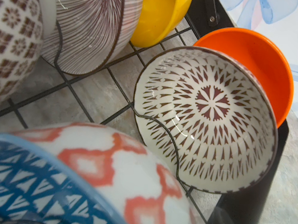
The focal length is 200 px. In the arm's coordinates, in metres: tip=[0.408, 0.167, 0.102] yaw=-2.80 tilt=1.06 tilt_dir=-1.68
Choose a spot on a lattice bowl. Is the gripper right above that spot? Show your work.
Lattice bowl: at (209, 118)
Spot straight below the gripper: (105, 215)
Offset right in the image: about 0.068 m
Offset up in the image: about 0.075 m
Image right, in the arm's axes = (cos(yaw), sin(yaw)) = (cos(-2.80), sin(-2.80)) = (-0.942, -0.335)
Image up, in the arm's axes = (-sin(yaw), cos(yaw)) = (0.335, -0.942)
Move = offset right * image right + offset up * image up = 0.068 * (-0.942, -0.335) + 0.075 * (0.335, -0.942) = (-0.039, -0.093) m
New position = tip + move = (0.408, 0.167) + (-0.039, -0.093) = (0.369, 0.074) m
Length of the move = sqrt((-0.039)^2 + (-0.093)^2) = 0.101 m
Lined up (within 0.02 m)? 0.101 >= 0.02, so no
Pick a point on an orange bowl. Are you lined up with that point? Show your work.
Orange bowl: at (262, 65)
Spot straight below the gripper: (105, 215)
Offset right in the image: about 0.102 m
Offset up in the image: about 0.121 m
Image right, in the arm's axes = (cos(yaw), sin(yaw)) = (cos(-2.80), sin(-2.80)) = (-0.942, -0.335)
Image up, in the arm's axes = (-sin(yaw), cos(yaw)) = (0.335, -0.942)
Move = offset right * image right + offset up * image up = 0.102 * (-0.942, -0.335) + 0.121 * (0.335, -0.942) = (-0.056, -0.148) m
New position = tip + move = (0.408, 0.167) + (-0.056, -0.148) = (0.352, 0.019) m
Length of the move = sqrt((-0.056)^2 + (-0.148)^2) = 0.158 m
Lined up (within 0.02 m)? 0.158 >= 0.02, so no
